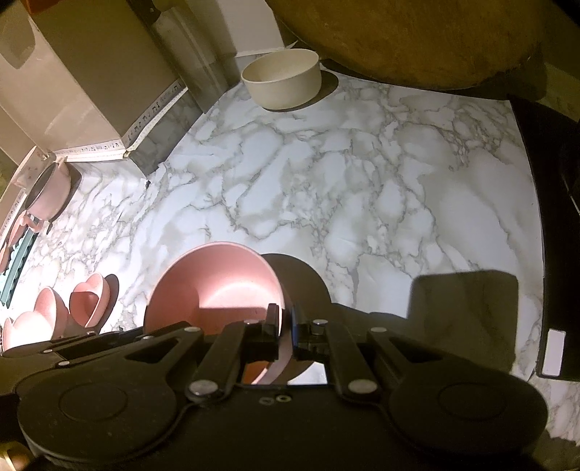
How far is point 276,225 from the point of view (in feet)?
0.846

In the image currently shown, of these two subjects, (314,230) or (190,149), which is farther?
(190,149)

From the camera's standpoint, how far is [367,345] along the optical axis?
8.3 centimetres

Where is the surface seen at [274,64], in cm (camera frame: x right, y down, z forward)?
(-1.5, -28.3, 35.4)

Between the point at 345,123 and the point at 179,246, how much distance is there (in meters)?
0.244

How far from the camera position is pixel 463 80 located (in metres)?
0.255

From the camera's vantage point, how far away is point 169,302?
182 millimetres

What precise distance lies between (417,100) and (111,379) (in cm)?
40.4

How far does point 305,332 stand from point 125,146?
0.352m

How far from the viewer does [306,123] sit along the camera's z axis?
32.0cm

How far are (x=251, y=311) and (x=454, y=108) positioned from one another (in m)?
0.351

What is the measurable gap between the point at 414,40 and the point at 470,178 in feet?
0.638

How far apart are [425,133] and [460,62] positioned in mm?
127

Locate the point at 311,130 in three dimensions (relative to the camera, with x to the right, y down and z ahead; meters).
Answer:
(0.034, -0.141, 0.310)

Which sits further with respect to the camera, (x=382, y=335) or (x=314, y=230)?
(x=314, y=230)

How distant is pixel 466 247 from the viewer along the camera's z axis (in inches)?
7.76

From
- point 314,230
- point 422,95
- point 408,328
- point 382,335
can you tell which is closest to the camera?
point 382,335

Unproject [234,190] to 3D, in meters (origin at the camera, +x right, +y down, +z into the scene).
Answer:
(-0.055, -0.063, 0.295)

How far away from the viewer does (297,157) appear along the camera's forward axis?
0.294m

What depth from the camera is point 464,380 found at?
0.051 metres

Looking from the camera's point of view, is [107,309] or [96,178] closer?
[107,309]

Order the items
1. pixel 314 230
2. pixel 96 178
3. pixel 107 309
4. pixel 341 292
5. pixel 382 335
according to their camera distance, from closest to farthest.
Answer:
pixel 382 335 → pixel 341 292 → pixel 314 230 → pixel 107 309 → pixel 96 178

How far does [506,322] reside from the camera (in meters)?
0.158
